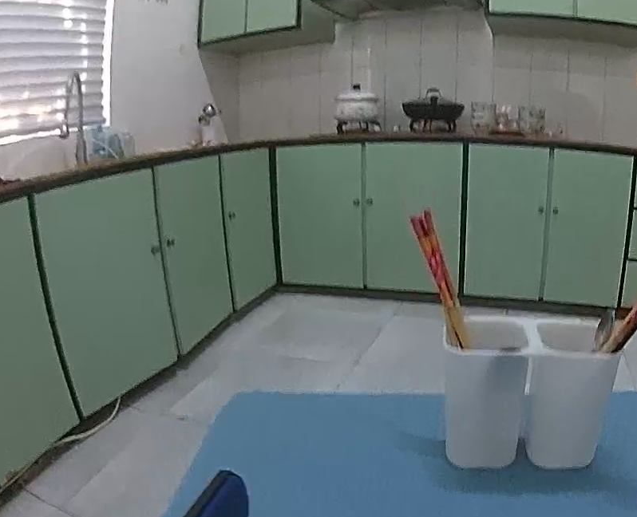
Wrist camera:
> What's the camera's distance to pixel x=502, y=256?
Around 2.05 m
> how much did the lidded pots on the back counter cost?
can't tell from a photo
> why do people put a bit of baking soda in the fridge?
it helps soak up bad smells.
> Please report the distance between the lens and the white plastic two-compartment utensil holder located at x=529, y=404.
Around 0.37 m
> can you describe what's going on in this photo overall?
it's a kitchen with pale green cabinets running along two walls, a dark-edged countertop and a light tiled floor. there's a blue surface up front with some utensils standing in a white holder, and a couple of pots sit on the counter at the back.
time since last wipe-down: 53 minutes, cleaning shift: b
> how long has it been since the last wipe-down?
it's been 53 minutes since the last wipe-down.
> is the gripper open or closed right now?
i can't tell, since only a small dark blue tip at the bottom edge might be part of it.
